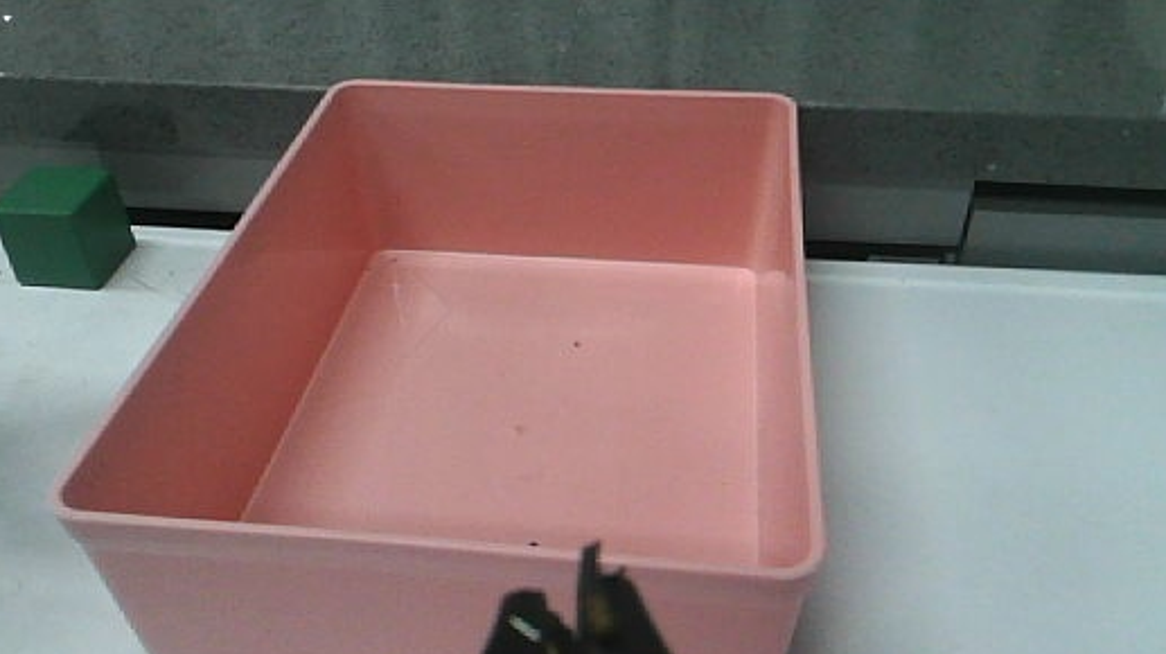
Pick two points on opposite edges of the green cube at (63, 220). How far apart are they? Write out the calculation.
True size ≈ 6.6 cm
Edge pixels: (63, 168), (63, 287)
Size in the image = 287 - 168 = 119 px
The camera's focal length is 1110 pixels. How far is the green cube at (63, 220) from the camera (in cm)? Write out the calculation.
Depth = focal length · true size / size in the image = 1110 · 6.6 / 119 = 61.6 cm
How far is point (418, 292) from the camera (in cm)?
60.3
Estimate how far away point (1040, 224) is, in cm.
60.7
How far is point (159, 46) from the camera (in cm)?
64.2
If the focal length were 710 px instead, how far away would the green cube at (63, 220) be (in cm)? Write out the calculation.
Depth = focal length · true size / size in the image = 710 · 6.6 / 119 = 39.4 cm
